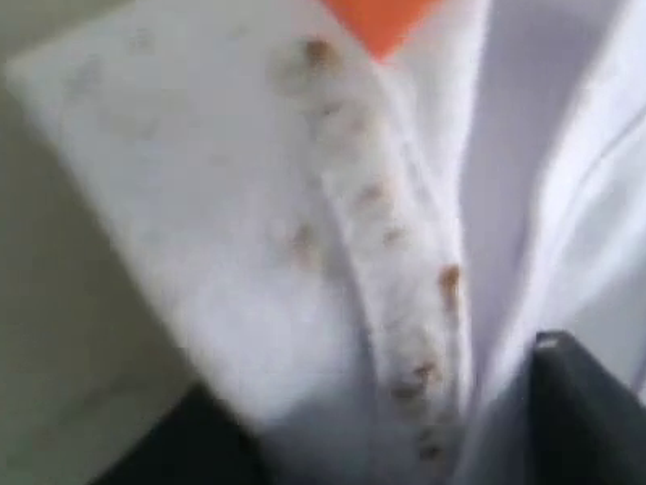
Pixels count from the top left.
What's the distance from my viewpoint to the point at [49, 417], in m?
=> 0.115m.
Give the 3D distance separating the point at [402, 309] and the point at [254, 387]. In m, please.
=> 0.018m.
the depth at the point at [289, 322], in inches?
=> 3.5in.
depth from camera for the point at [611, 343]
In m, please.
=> 0.143m.
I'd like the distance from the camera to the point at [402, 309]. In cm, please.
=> 9.1cm.
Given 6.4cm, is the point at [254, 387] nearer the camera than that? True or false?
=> False.
